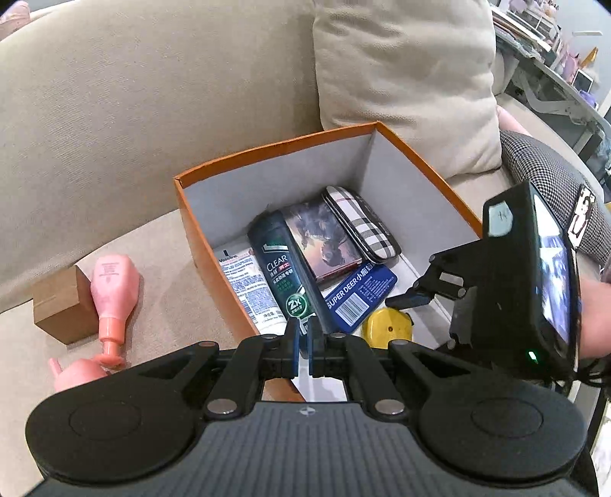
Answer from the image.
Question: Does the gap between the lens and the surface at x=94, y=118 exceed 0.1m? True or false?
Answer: true

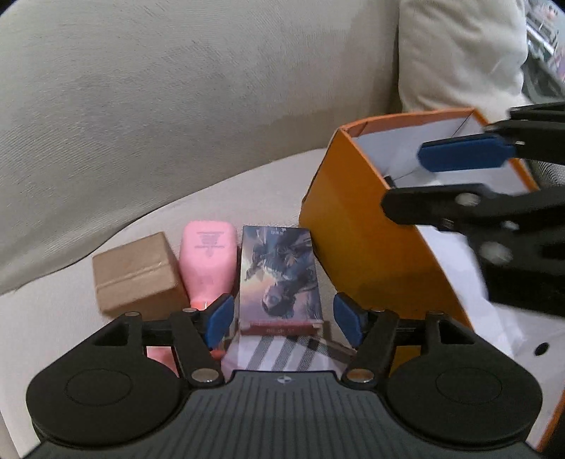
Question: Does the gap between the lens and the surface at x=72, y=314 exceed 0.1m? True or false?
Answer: true

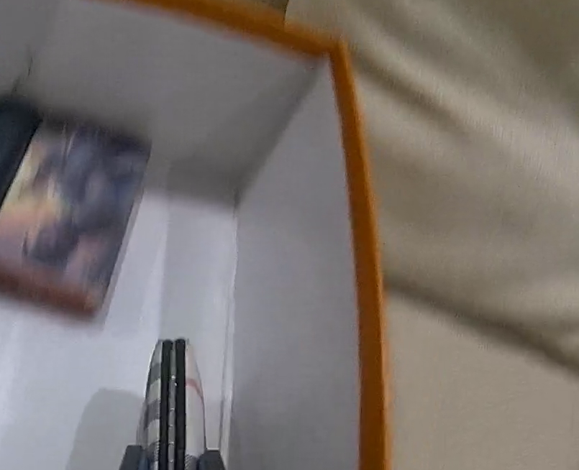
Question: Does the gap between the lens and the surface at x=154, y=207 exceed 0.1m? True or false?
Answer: true

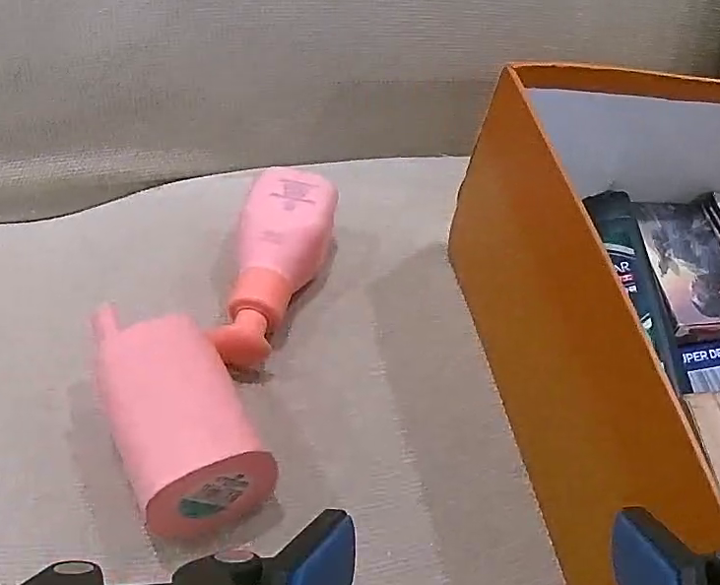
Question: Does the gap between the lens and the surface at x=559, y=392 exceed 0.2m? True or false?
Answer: true

